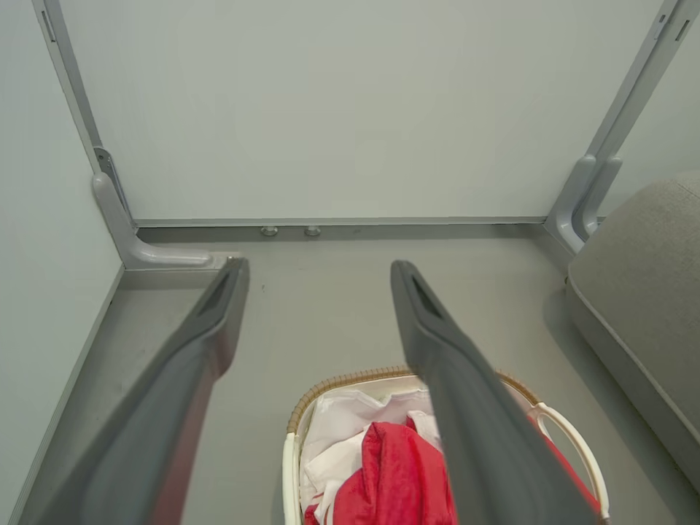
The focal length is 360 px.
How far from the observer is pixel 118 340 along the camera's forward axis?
575 mm

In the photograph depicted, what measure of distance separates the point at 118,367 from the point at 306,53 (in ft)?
1.932

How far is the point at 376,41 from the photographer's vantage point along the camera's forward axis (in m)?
0.559

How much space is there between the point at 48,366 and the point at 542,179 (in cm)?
94.0

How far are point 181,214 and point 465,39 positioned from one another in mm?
605

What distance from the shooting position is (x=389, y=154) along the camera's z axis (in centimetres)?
70.1

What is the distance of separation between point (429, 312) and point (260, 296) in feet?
2.065

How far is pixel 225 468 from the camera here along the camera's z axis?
464 mm

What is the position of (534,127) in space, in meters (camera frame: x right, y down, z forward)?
(0.360, -0.264, 0.723)

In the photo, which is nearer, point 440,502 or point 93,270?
point 440,502

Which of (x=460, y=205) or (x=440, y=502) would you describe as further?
(x=460, y=205)

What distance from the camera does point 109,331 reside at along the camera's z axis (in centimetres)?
58.4

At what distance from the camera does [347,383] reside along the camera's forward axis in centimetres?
42.3

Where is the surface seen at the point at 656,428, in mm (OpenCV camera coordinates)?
(440, 239, 546)

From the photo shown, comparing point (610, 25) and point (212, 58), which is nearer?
point (212, 58)

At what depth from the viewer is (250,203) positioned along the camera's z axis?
715 millimetres

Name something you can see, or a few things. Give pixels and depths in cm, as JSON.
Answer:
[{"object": "clothing", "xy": [395, 474], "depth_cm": 33.6}]

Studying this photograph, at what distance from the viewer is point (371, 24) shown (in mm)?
540
